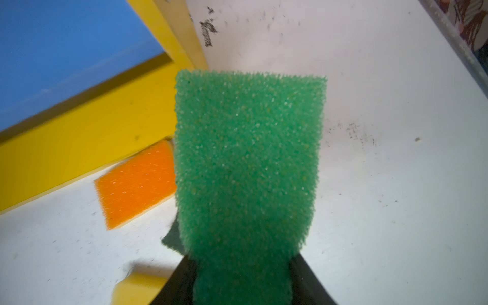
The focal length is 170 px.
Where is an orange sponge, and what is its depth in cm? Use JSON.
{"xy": [136, 185], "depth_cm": 22.9}
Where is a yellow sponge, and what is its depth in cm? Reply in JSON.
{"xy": [136, 291], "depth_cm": 20.2}
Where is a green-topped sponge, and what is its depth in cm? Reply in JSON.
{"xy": [249, 125], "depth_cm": 7.3}
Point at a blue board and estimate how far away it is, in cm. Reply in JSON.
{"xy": [70, 43], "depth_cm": 11.7}
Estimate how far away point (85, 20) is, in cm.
11.8
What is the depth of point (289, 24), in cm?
25.6
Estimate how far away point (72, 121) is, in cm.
26.8
